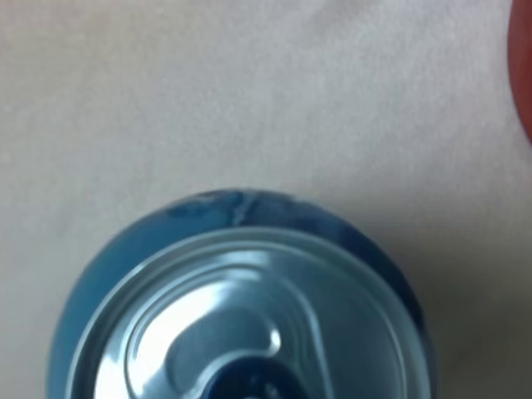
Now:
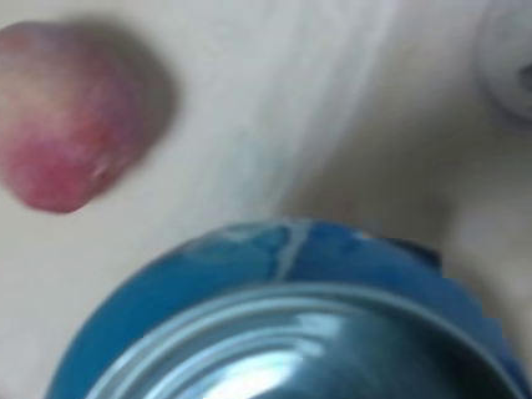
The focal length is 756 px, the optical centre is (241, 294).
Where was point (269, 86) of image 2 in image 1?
out of view
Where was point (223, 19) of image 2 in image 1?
out of view
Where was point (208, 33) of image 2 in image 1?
out of view
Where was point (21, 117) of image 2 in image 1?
out of view
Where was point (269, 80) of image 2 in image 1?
out of view
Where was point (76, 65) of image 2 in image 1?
out of view
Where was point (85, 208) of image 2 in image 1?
out of view
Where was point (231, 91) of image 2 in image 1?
out of view
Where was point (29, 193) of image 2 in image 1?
out of view
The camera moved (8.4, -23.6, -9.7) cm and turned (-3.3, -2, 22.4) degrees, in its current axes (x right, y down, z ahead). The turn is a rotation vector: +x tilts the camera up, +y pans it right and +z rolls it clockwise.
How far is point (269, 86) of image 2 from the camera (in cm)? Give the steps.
Match in image 1: out of view, so can't triangulate
Depth ≈ 35.2 cm
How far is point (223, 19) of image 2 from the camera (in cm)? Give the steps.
Match in image 1: out of view, so can't triangulate
Depth ≈ 34.7 cm
